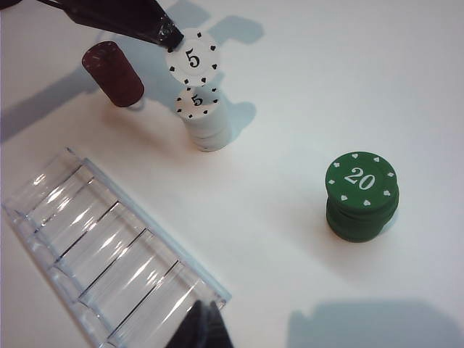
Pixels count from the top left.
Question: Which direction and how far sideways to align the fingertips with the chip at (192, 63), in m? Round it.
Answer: Left by 0.03 m.

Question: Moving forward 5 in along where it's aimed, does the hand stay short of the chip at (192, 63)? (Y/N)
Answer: Y.

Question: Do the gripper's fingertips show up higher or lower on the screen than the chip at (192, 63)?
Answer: Lower.

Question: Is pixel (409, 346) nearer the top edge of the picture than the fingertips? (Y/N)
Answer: N.

